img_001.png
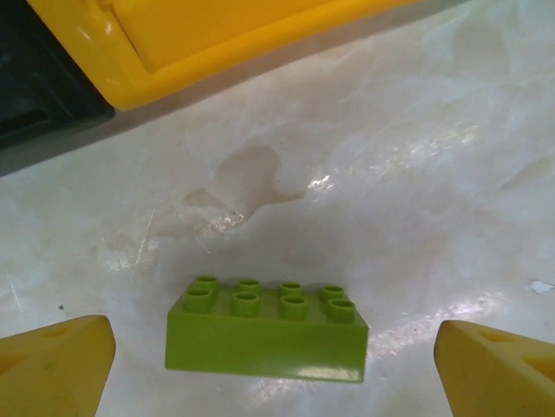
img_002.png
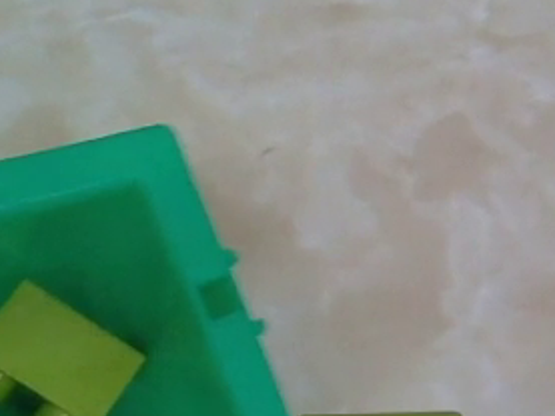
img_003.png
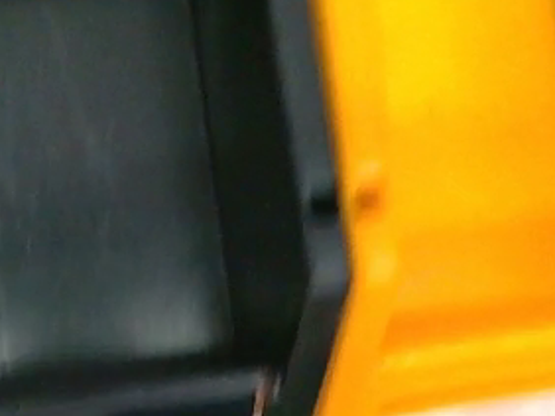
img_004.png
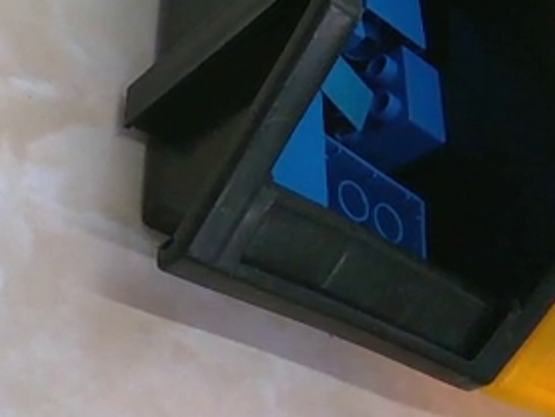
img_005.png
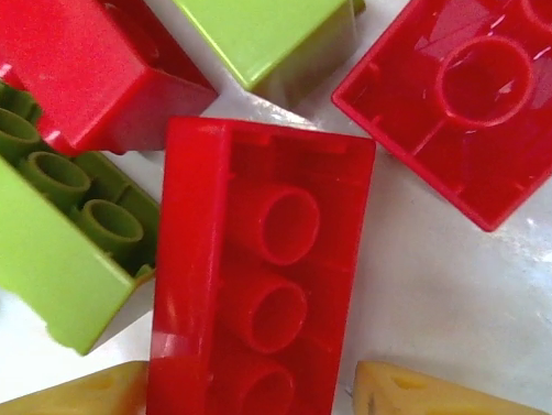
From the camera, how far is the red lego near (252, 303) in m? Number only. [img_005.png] 0.068
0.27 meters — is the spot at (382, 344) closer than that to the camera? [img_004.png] yep
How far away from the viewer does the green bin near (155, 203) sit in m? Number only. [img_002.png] 0.149
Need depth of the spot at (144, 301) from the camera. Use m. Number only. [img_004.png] 0.199
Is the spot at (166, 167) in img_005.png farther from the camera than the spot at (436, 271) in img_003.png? nope
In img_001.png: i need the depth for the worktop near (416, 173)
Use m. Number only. 0.134
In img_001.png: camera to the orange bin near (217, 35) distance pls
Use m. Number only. 0.094
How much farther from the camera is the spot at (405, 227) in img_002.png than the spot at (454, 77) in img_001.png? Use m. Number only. 0.124
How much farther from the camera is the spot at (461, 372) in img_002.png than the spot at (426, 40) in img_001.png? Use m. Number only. 0.116
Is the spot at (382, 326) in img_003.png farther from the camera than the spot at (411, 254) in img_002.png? nope
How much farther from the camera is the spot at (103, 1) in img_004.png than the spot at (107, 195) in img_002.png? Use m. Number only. 0.084
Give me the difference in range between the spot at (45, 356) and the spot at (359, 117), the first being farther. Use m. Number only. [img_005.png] 0.046
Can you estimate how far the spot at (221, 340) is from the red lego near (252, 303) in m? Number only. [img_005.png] 0.010
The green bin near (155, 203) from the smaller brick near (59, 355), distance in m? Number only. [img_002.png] 0.052
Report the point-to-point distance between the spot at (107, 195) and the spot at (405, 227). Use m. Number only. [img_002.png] 0.128
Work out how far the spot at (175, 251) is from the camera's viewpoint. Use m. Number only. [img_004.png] 0.173
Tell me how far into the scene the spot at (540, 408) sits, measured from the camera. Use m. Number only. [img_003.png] 0.264
